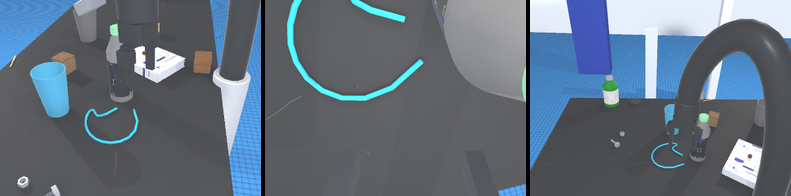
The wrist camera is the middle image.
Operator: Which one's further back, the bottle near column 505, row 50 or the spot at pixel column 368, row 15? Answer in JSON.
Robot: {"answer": "spot at pixel column 368, row 15"}
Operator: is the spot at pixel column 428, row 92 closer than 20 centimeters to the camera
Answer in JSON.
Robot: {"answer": false}
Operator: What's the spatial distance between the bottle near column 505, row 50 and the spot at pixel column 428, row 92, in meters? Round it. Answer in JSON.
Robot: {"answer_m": 0.18}
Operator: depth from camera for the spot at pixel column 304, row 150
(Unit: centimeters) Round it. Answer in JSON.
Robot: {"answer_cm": 29}
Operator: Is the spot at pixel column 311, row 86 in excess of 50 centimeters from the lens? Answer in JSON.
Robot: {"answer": false}
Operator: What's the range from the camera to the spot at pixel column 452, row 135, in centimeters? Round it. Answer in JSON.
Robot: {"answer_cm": 27}
